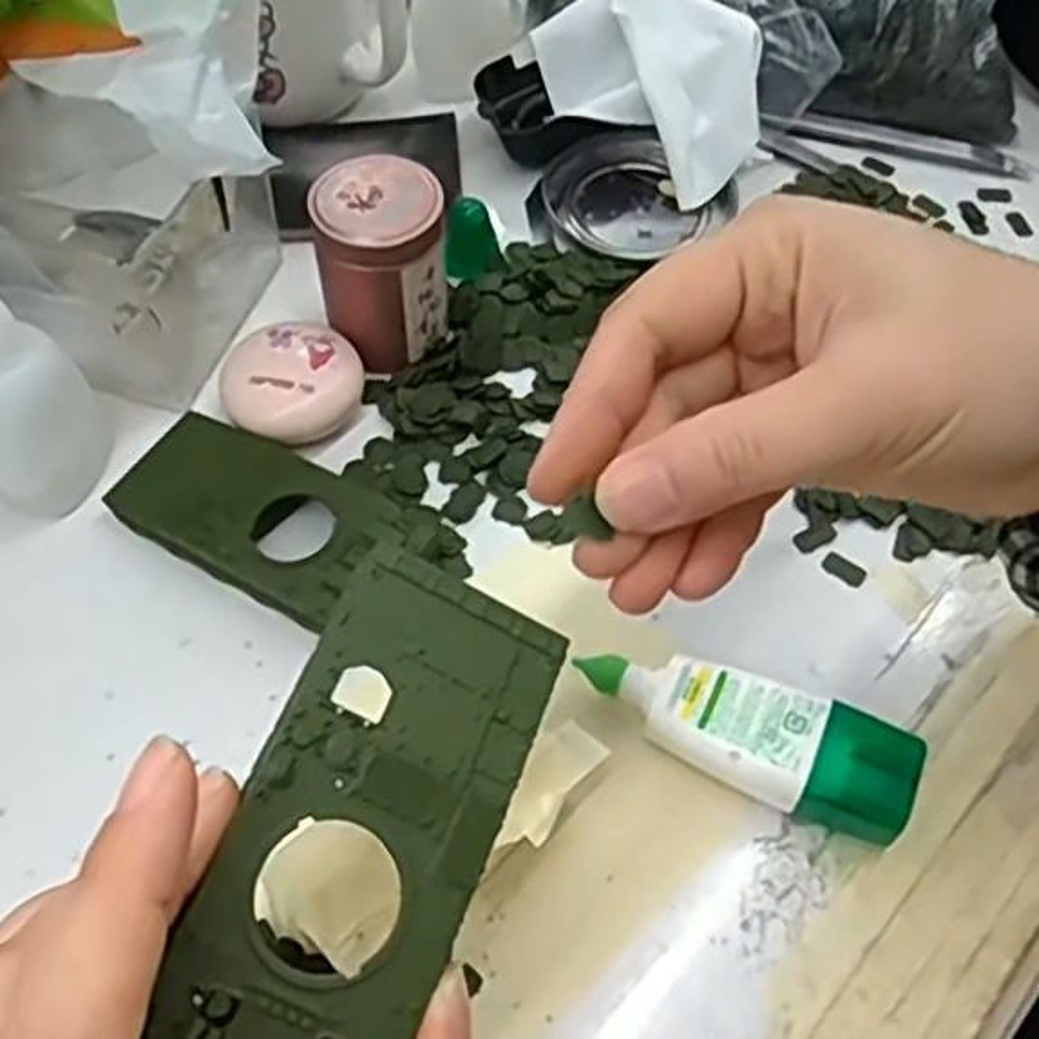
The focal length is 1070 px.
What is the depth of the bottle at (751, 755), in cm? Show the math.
Edges: (572, 664), (920, 780)
Physical size ≈ 10.6 cm
Size in the image = √((920 - 572)² + (780 - 664)²) = 367 px
Depth = focal length × physical size / size in the image = 1070 × 10.6 / 367 = 30.9 cm
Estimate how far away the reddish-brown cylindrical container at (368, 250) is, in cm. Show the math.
Edges: (366, 154), (400, 370)
Physical size ≈ 7.7 cm
Size in the image = √((400 - 366)² + (370 - 154)²) = 219 px
Depth = focal length × physical size / size in the image = 1070 × 7.7 / 219 = 37.6 cm
